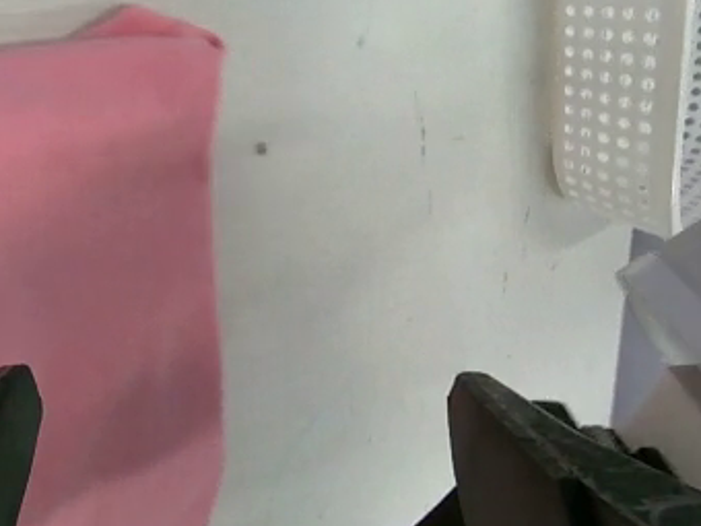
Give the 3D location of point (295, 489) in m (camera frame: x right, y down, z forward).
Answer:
(-0.027, 0.111, 0.392)

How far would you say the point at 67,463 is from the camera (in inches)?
11.17

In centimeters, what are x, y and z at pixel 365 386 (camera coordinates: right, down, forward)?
(0.7, 6.4, 41.6)

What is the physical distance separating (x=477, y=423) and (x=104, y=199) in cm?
18.7

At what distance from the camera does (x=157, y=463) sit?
1.052ft

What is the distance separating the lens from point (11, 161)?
0.815 ft

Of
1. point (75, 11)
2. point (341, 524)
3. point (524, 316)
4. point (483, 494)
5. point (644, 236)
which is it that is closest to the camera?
point (483, 494)

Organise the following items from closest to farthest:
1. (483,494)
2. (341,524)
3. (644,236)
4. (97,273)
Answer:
(483,494) < (97,273) < (341,524) < (644,236)

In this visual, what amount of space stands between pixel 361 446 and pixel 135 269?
18.4cm

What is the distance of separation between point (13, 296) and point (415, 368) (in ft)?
0.803

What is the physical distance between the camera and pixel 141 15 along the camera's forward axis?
10.79 inches

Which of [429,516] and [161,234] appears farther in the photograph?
[161,234]

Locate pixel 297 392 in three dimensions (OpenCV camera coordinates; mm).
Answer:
(-25, 61, 377)

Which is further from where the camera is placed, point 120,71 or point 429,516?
point 120,71

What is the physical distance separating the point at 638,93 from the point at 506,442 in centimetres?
36.9

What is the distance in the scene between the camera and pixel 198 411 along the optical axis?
13.10 inches

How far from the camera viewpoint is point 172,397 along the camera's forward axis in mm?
320

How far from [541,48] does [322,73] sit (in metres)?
0.180

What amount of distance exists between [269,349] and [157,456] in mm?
69

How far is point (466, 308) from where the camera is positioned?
47.4 centimetres

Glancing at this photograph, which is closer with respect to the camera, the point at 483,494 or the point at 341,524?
the point at 483,494

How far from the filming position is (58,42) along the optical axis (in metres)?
0.253

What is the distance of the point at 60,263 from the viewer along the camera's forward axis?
0.269 meters
